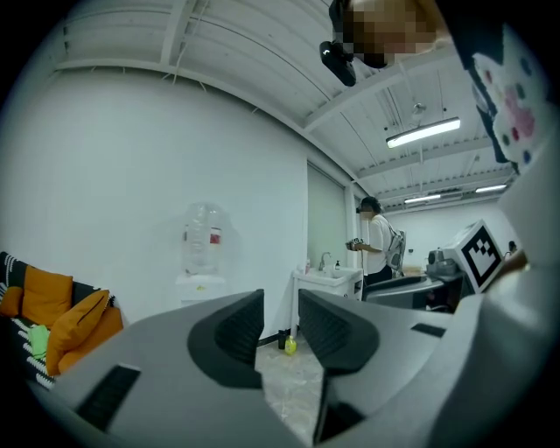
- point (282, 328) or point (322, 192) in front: point (282, 328)
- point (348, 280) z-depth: 1.27 meters
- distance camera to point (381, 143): 1.85 meters
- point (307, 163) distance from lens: 2.16 meters
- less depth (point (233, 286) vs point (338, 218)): point (233, 286)
